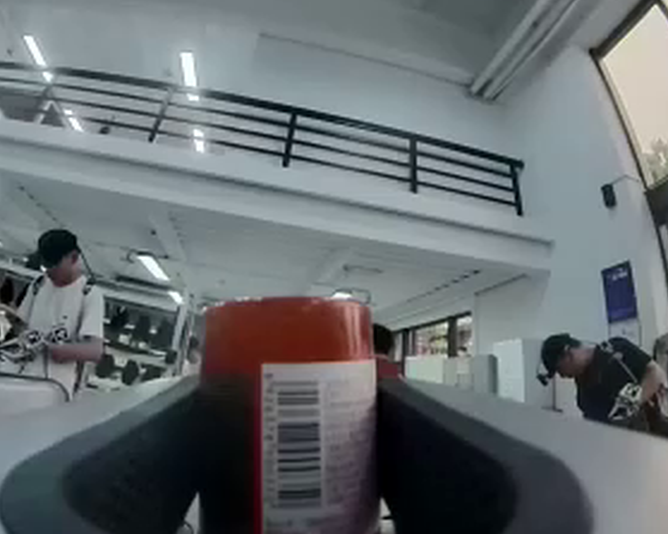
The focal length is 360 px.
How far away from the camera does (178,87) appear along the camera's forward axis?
298.7cm

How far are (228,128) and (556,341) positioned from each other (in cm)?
301.1

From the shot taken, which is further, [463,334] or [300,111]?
[463,334]

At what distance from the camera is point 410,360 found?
6.025m

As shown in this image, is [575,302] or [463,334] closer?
[575,302]

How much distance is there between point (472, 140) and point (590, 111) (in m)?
1.274

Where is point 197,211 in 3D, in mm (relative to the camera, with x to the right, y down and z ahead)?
(-1096, -424, 2733)

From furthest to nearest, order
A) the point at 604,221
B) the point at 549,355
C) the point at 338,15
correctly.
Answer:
the point at 338,15
the point at 604,221
the point at 549,355

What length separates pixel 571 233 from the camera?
3.063 meters

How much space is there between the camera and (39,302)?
143.4 centimetres

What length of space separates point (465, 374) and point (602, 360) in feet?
7.040

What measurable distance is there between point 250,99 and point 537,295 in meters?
3.420

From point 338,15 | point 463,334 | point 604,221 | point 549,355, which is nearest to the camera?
point 549,355

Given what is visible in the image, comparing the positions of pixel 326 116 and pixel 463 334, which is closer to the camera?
pixel 326 116

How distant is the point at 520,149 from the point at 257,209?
3041 millimetres

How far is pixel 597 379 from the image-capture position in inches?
65.15

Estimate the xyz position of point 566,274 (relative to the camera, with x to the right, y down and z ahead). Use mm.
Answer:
(2121, 125, 3089)

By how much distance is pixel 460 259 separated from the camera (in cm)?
323.4

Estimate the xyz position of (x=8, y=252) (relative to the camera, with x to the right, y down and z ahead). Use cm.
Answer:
(-499.7, -1.3, 430.3)

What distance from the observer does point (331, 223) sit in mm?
2906

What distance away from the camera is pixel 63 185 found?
2.479 m

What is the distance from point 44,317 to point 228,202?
5.343 ft

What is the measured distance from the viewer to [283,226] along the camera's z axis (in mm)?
2868
